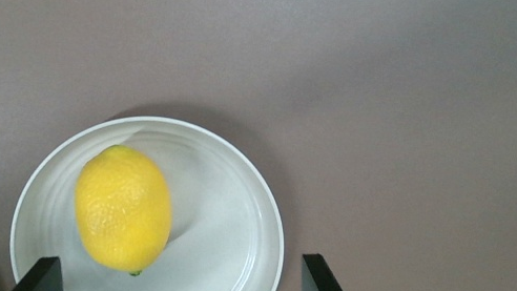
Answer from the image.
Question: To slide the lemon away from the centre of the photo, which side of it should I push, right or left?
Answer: right

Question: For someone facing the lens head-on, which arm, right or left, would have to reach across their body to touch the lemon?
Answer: left

